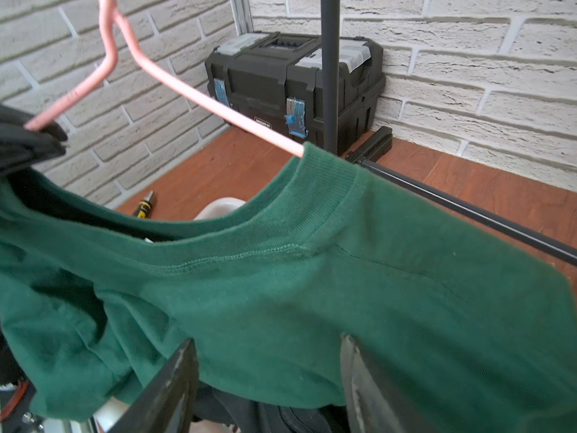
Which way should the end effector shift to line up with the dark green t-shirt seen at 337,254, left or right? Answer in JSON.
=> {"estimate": "right"}
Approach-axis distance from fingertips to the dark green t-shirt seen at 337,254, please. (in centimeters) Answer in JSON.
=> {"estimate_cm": 3.9}
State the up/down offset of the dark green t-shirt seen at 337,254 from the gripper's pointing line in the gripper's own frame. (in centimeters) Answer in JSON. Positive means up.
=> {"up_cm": 1.5}
